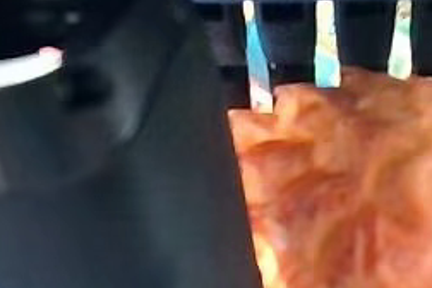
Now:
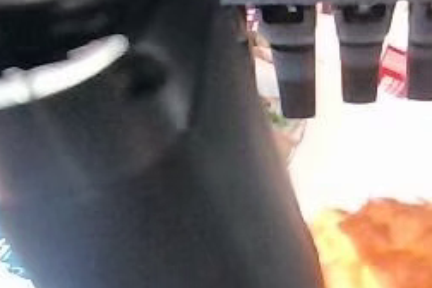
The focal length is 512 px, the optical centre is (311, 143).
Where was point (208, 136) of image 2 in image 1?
on the gripper
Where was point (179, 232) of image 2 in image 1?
on the gripper
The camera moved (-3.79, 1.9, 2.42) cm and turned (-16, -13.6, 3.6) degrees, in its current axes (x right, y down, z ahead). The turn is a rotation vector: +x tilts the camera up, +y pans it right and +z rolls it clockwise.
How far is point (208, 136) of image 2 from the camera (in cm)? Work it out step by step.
Match in image 1: it moves with the camera, so can't triangulate
Depth ≈ 6.0 cm
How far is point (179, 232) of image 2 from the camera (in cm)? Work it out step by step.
Match in image 1: it moves with the camera, so can't triangulate
Depth ≈ 6.2 cm
